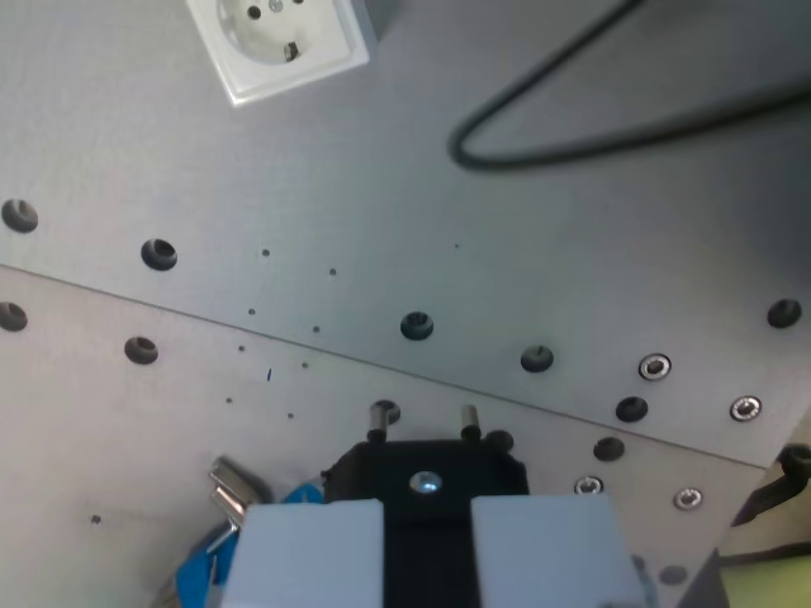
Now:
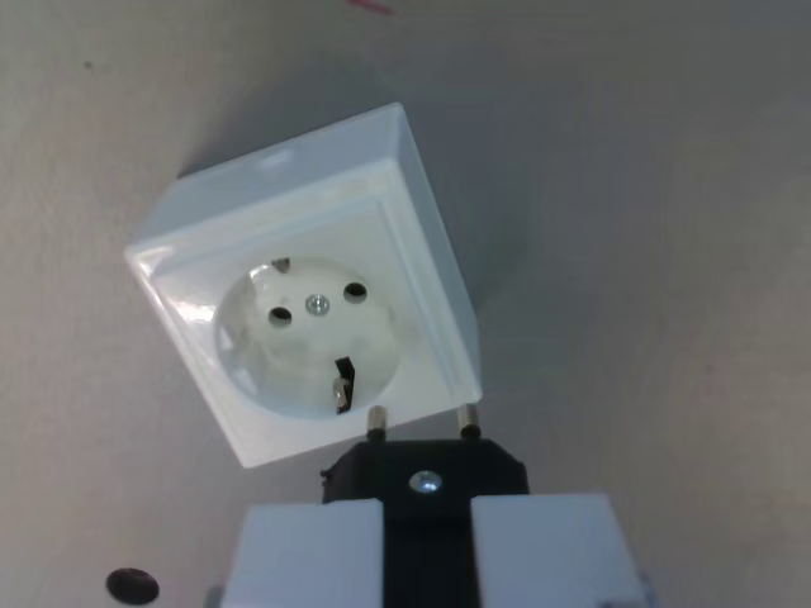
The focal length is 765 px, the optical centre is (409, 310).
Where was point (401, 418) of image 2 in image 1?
[321, 68]
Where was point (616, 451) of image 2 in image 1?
[472, 156]
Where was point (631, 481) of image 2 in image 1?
[483, 180]
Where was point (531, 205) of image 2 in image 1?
out of view
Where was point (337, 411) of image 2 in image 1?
[286, 60]
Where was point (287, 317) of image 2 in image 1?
[258, 14]
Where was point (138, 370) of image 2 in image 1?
[167, 83]
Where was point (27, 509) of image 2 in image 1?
[90, 189]
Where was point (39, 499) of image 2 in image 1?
[99, 181]
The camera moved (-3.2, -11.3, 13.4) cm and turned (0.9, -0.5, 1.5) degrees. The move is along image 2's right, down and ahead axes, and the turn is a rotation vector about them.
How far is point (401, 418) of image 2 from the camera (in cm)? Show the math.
Match in image 1: (321, 68)
Lens distortion: small
Without the rotation = (321, 68) rotated by (-0.9, 0.5, -1.5) degrees = (322, 84)
Parallax in y = 84 - 418 = -334 px
Pixels from centre = 84 - 310 = -226 px
Depth = (focal length * move down - pixels from centre * move ahead) / parallax = (765 * (-11.3) - (-226) * 13.4) / (-334) = (-8644.5 - (-3028.4)) / (-334) = -5616.1 / (-334) = 16.8 cm
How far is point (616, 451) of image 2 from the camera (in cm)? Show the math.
Match in image 1: (472, 156)
Lens distortion: small
Without the rotation = (472, 156) rotated by (-0.9, 0.5, -1.5) degrees = (475, 167)
Parallax in y = 167 - 451 = -284 px
Pixels from centre = 167 - 310 = -143 px
Depth = (focal length * move down - pixels from centre * move ahead) / parallax = (765 * (-11.3) - (-143) * 13.4) / (-284) = (-8644.5 - (-1916.2)) / (-284) = -6728.3 / (-284) = 23.7 cm
